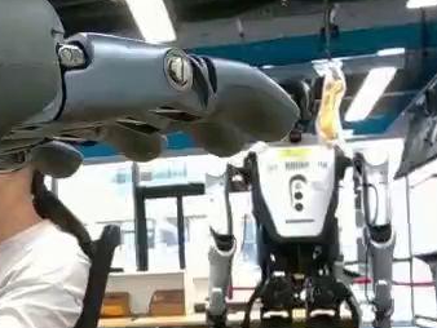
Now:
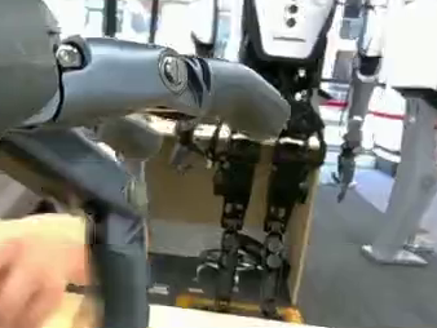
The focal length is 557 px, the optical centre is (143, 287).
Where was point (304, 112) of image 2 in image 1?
[328, 284]
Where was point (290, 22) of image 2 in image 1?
[297, 207]
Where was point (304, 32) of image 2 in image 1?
[312, 213]
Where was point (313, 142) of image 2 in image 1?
[344, 312]
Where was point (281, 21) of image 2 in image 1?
[289, 207]
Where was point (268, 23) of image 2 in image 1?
[278, 210]
